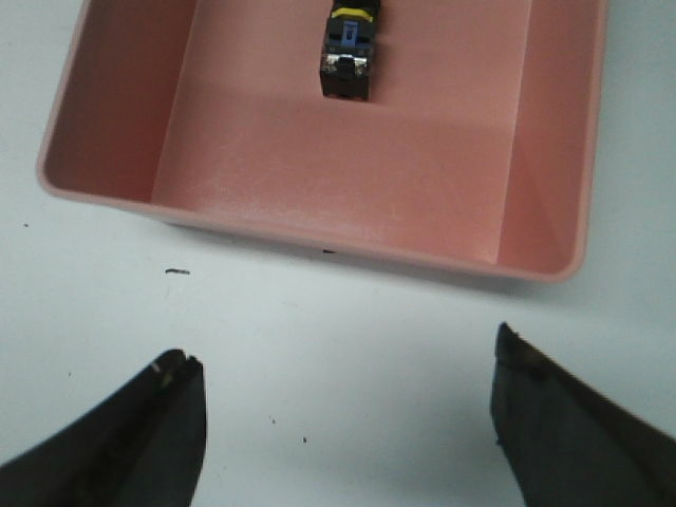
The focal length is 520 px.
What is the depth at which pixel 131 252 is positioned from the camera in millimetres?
330

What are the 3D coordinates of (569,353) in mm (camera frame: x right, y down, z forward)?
(139, 66, 311)

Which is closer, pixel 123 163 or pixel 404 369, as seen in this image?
pixel 123 163

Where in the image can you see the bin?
[318,227]

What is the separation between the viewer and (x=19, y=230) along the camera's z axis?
13.22 inches

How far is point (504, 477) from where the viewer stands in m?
0.302

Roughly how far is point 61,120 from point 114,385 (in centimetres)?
16.4

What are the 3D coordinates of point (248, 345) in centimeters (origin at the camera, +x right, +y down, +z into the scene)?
(-5.3, 6.4, 31.9)

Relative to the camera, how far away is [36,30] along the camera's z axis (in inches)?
14.04

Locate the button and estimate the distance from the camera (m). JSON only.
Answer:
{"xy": [349, 49], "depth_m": 0.305}

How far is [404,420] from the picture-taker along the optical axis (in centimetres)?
30.9

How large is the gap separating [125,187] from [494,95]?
0.764 ft

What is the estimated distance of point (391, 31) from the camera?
344 millimetres

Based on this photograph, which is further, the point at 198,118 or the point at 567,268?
the point at 198,118

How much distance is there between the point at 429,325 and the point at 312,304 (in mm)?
72

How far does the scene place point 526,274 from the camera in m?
0.212

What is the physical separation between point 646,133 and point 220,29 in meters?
0.282

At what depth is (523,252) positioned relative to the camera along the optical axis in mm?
275

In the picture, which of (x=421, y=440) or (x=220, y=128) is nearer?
(x=421, y=440)
